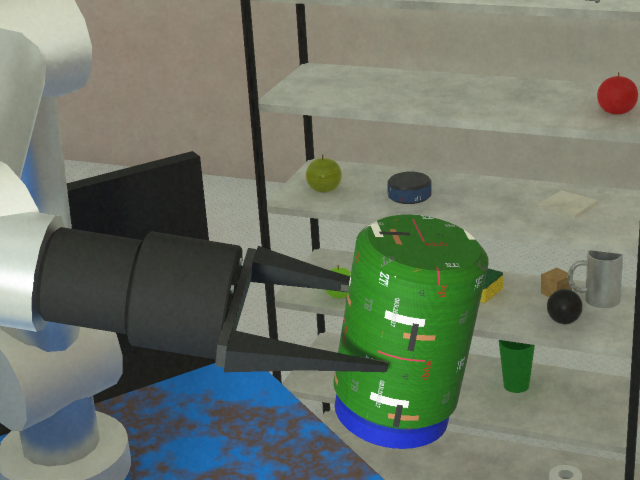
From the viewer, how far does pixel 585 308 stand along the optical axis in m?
2.44

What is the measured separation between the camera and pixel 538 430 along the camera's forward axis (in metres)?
2.44

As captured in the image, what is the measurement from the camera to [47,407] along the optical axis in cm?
111.8

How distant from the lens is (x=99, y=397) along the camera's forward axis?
4.735 feet

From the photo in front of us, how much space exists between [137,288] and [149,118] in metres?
3.58

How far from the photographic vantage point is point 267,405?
1.30 m

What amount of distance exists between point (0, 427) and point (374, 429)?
0.74 m

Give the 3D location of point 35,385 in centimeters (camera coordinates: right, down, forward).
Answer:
(-24.8, 12.7, 110.0)

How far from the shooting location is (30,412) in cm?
110.6

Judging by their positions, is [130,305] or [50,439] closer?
[130,305]

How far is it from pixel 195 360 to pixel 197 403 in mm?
185

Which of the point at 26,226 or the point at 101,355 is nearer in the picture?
the point at 26,226

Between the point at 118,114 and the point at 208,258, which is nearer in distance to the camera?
the point at 208,258

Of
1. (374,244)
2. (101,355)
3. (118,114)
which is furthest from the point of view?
(118,114)

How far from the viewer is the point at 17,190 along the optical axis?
0.77m

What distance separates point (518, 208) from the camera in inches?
93.28

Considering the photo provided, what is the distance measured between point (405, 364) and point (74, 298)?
20.0 centimetres

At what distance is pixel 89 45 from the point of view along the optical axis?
101.0 centimetres

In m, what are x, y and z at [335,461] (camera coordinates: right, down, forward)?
(0.015, 0.212, 1.206)

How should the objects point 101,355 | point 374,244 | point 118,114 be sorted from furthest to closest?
point 118,114
point 101,355
point 374,244

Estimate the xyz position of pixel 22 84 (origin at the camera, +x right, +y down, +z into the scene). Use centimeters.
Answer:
(-21.7, -11.4, 92.2)

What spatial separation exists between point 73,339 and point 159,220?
29.8 centimetres

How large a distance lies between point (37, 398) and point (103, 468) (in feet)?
0.34
